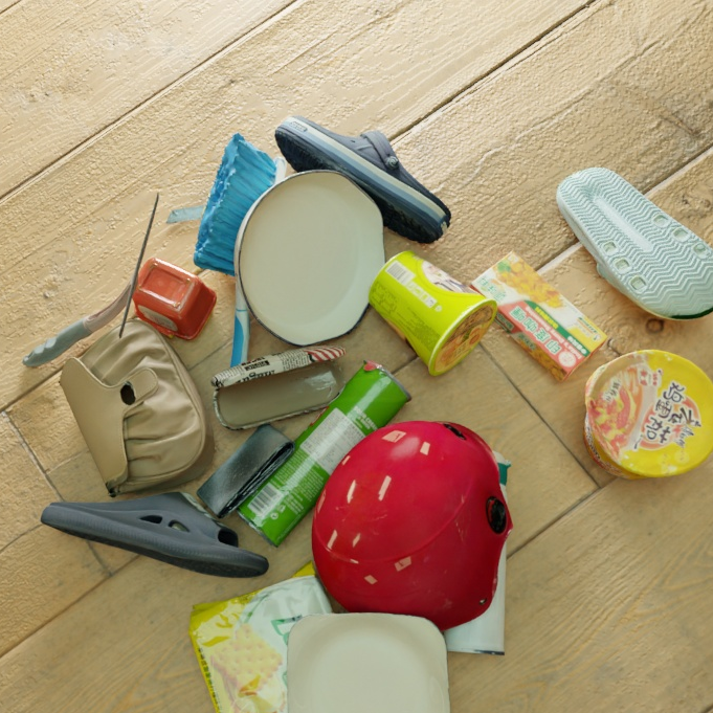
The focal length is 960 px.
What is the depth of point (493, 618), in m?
1.026
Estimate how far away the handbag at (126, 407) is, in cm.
112.9
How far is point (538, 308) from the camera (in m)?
1.123
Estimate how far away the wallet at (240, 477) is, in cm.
110.5
